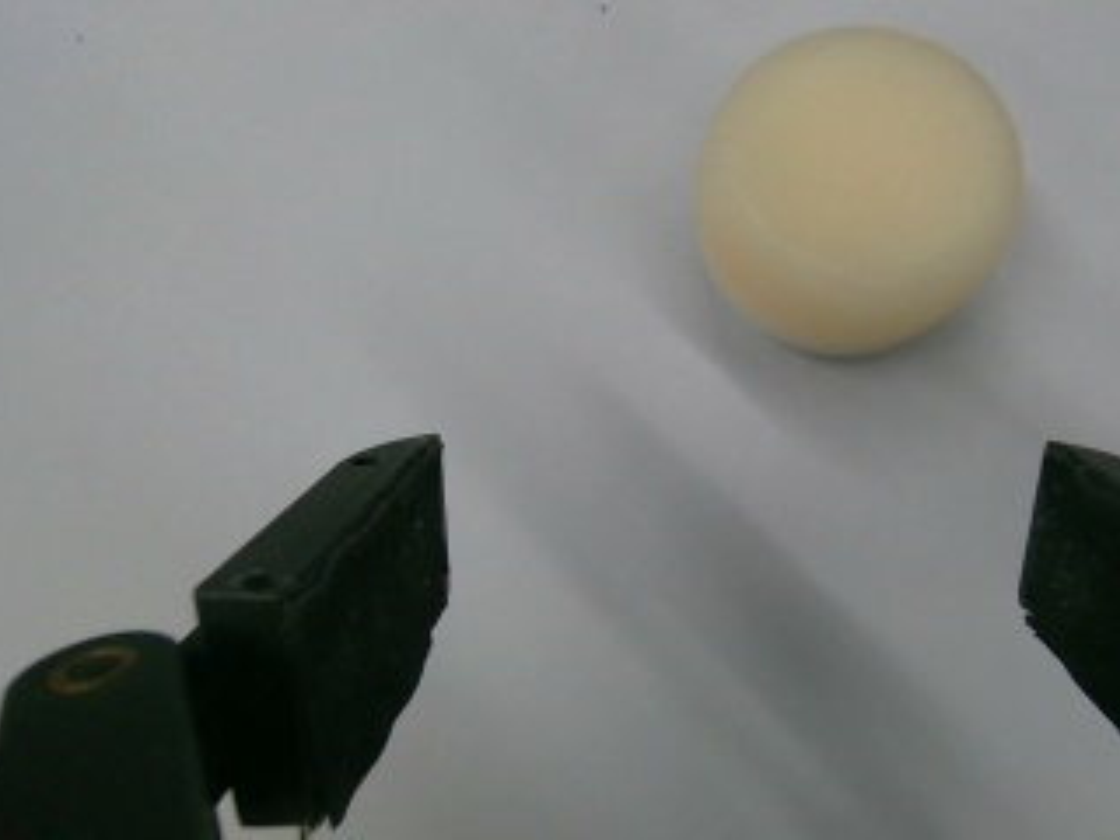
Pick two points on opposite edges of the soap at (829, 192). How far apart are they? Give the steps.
Actual span: about 6.4 cm
Edges: (698, 192), (1023, 192)
Apparent span = 1023 - 698 = 325 px
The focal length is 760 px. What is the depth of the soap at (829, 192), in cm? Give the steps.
Distance from the camera = focal length * actual span / apparent span = 760 * 6.4 / 325 = 15.0 cm
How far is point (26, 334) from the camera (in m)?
0.180
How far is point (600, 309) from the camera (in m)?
0.175
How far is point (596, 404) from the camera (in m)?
0.169
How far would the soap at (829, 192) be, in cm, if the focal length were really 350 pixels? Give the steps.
Distance from the camera = focal length * actual span / apparent span = 350 * 6.4 / 325 = 6.9 cm
